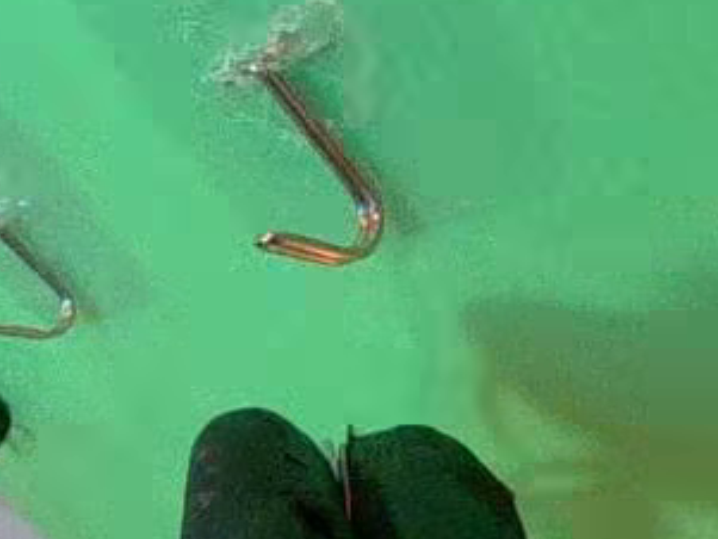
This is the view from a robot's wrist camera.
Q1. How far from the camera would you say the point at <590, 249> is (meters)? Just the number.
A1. 0.107

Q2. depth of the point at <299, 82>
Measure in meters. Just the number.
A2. 0.115

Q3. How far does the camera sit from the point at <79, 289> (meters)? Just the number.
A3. 0.183

